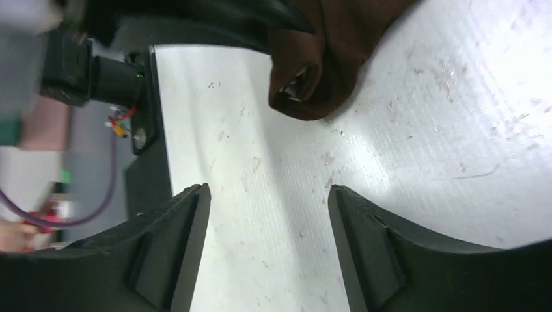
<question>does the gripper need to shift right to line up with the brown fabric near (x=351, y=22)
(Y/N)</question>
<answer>Y</answer>
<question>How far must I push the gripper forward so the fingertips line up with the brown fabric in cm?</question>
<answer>The fingertips would draw level with the brown fabric after a forward move of 10.7 cm.</answer>
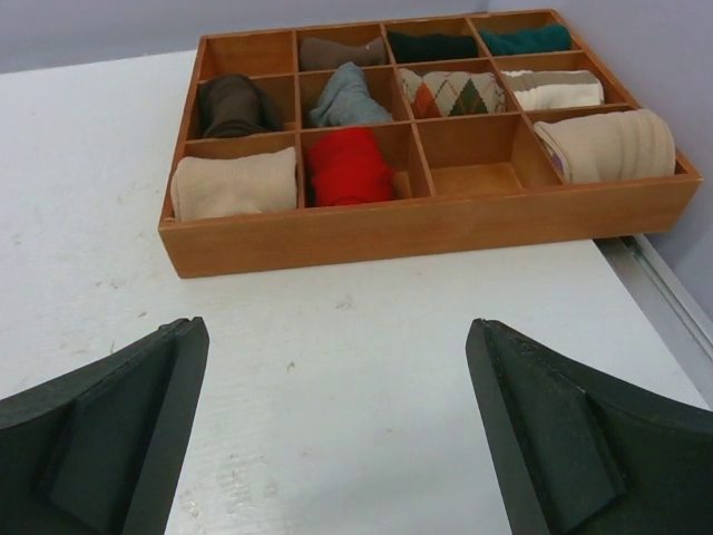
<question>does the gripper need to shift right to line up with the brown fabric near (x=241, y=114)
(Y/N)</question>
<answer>N</answer>
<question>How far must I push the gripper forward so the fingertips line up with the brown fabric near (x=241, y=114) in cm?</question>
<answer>The fingertips would draw level with the brown fabric near (x=241, y=114) after a forward move of 24.8 cm.</answer>
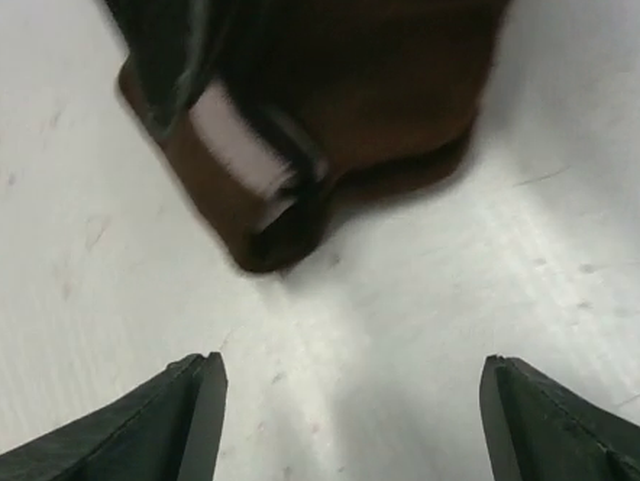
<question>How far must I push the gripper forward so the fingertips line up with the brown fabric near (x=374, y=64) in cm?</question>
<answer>The fingertips would draw level with the brown fabric after a forward move of 9.9 cm.</answer>
